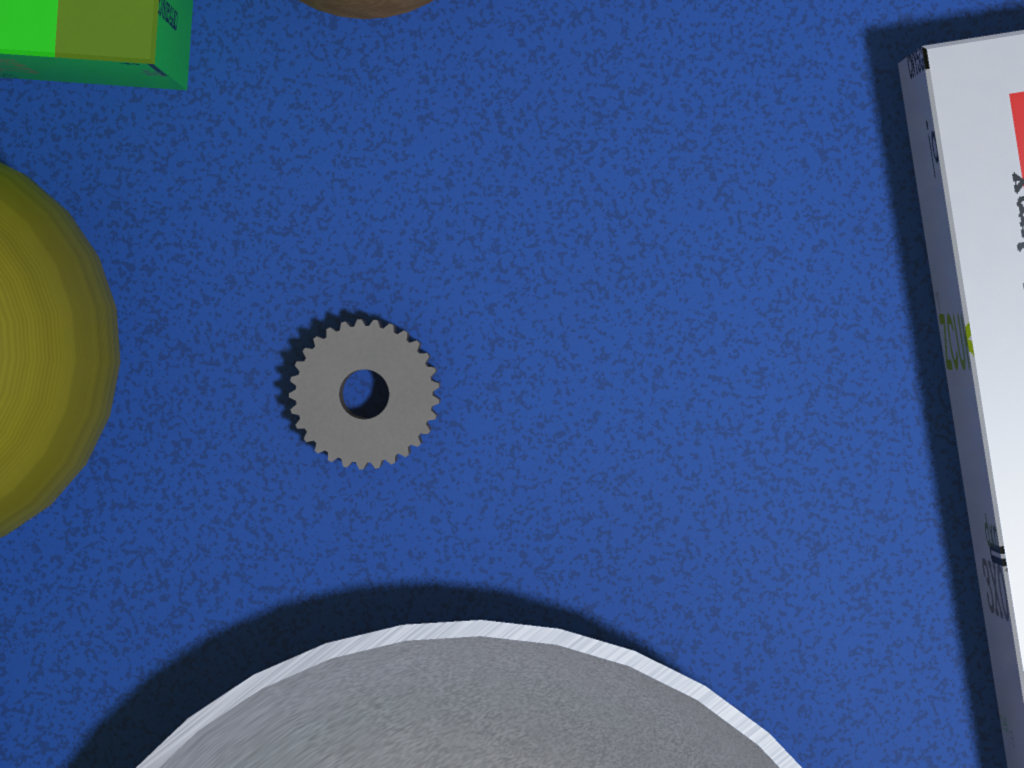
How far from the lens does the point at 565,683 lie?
1.936 feet

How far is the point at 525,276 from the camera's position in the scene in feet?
2.019

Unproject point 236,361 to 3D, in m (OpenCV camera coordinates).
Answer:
(-0.055, -0.005, 0.616)

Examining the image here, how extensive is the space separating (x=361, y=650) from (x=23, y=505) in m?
0.068

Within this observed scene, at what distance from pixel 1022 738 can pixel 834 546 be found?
5.6cm

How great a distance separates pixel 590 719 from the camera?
0.597 meters

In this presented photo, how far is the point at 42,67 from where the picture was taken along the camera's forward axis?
1.912 feet

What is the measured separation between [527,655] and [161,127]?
0.130 metres

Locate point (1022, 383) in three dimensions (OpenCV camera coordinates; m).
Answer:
(0.096, 0.000, 0.579)

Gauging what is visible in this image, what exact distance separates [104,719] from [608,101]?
0.525 feet

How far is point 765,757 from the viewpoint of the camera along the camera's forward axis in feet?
1.896

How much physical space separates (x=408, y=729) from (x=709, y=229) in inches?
4.57

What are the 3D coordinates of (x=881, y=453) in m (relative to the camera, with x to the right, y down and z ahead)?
(0.074, 0.014, 0.616)

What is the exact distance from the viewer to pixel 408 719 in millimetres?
600

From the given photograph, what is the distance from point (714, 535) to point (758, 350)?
0.125 ft

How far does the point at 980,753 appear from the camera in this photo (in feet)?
2.023

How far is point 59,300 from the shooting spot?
55.8 centimetres

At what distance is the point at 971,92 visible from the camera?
0.578 metres
